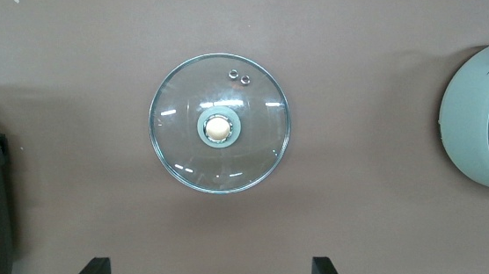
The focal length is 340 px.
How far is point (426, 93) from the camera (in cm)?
57.4
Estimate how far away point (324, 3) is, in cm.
55.2
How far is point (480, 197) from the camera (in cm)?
60.2
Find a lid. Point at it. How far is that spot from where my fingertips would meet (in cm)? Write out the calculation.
Where the fingertips would meet: at (212, 265), depth: about 16.4 cm
Lid: at (220, 114), depth: about 55.7 cm
Ahead = object depth - fingertip depth = 55.7 - 16.4 = 39.3 cm
Right of the fingertips: about -1.2 cm
Down from the fingertips: about -9.8 cm
Distance = sqrt(ahead^2 + right^2 + down^2) = sqrt(39.3^2 + (-1.2)^2 + (-9.8)^2) = 40.5 cm
